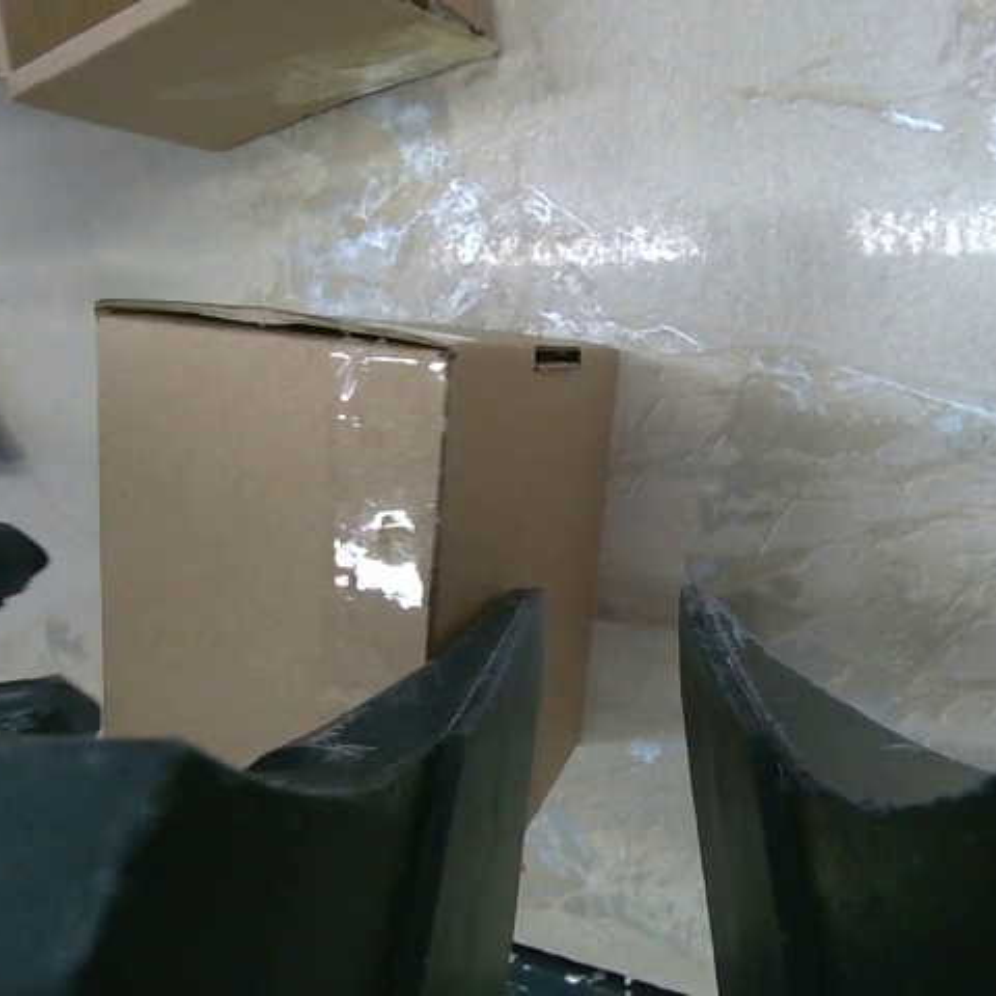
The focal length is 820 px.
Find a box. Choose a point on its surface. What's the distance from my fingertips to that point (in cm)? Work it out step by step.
Where the fingertips would meet: at (606, 609), depth: about 14.9 cm
Box: at (328, 488), depth: about 12.7 cm
Ahead = object depth - fingertip depth = 12.7 - 14.9 = -2.2 cm
Right of the fingertips: about -4.3 cm
Down from the fingertips: about -2.1 cm
Total distance = sqrt(ahead^2 + right^2 + down^2) = sqrt((-2.2)^2 + (-4.3)^2 + (-2.1)^2) = 5.3 cm
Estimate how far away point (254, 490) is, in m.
0.131
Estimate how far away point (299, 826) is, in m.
0.050
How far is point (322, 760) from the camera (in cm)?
7.3
